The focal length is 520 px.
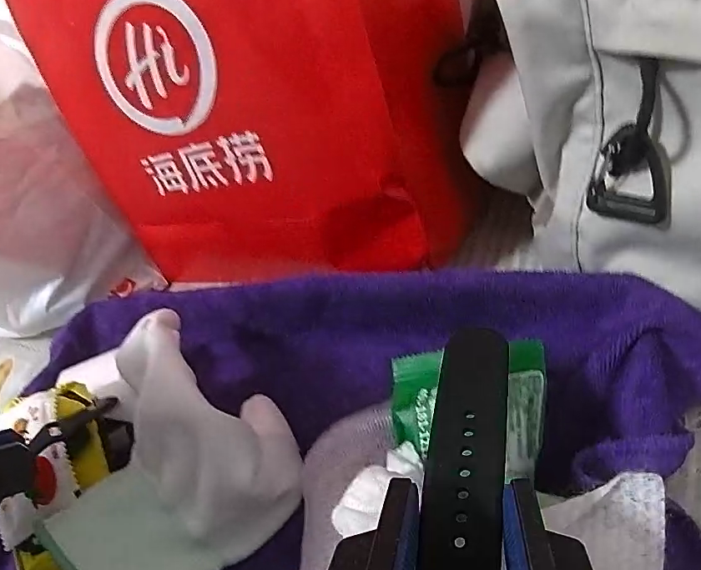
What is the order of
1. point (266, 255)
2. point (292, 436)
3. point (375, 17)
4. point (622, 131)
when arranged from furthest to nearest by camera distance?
point (266, 255) > point (292, 436) > point (375, 17) > point (622, 131)

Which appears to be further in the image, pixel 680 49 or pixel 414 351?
pixel 414 351

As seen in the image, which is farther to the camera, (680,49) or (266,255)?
(266,255)

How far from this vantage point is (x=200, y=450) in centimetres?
18.4

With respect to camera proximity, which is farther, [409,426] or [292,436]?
[292,436]

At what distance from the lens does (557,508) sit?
120mm

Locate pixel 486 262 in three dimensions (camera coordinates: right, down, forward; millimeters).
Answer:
(73, -13, 273)

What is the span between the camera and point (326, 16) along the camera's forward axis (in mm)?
185

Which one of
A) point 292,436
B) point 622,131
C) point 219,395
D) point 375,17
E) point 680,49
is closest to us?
point 680,49

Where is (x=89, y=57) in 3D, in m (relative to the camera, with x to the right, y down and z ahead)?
(-0.150, -0.129, 0.241)

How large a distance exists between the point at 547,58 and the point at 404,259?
0.121 metres

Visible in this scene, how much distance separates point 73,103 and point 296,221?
171 millimetres

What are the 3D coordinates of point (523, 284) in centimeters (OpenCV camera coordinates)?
(7.1, -0.1, 20.4)

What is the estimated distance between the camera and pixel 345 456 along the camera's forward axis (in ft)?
0.581

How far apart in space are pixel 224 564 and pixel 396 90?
21.0cm

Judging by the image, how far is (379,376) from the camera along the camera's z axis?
0.755 feet

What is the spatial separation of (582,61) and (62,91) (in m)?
0.289

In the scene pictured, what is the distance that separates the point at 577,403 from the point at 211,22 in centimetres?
22.1

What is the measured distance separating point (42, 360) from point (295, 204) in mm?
272

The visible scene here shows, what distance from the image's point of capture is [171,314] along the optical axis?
22.0 cm

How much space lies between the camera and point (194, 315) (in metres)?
0.277

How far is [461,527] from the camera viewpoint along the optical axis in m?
0.109

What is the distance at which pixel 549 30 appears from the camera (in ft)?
0.563
